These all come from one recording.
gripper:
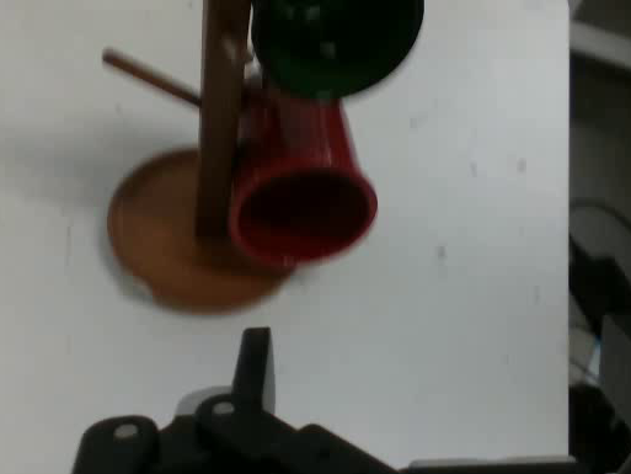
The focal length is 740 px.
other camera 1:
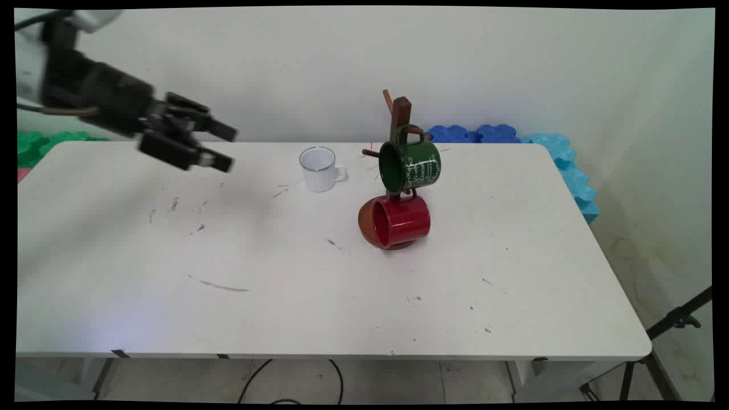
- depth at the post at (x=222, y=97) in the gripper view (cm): 43.2
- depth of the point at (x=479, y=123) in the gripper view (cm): 69.1
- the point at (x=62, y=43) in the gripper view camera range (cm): 64.5
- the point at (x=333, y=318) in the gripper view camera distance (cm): 53.8
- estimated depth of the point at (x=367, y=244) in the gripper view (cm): 58.3
